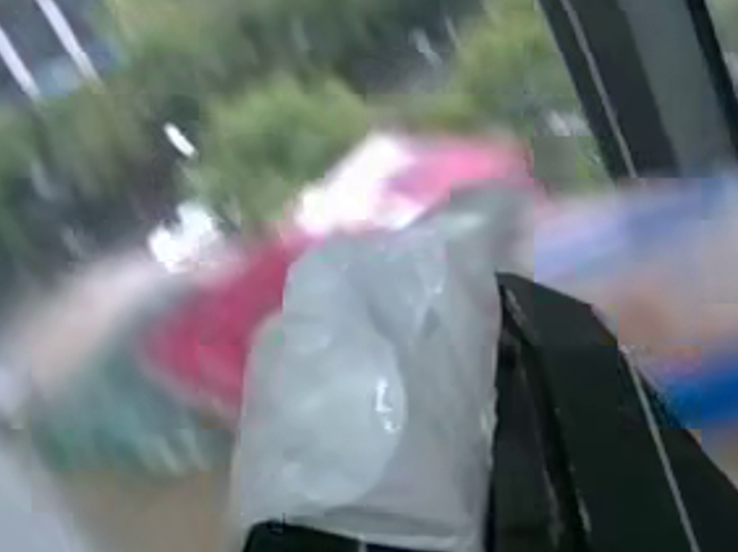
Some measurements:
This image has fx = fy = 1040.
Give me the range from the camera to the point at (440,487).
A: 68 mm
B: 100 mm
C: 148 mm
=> A
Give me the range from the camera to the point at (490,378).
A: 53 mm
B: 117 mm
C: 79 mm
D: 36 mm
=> C
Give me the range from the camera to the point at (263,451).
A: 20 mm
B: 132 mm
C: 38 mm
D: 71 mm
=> D
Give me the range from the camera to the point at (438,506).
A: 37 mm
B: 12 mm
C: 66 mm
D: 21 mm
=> C
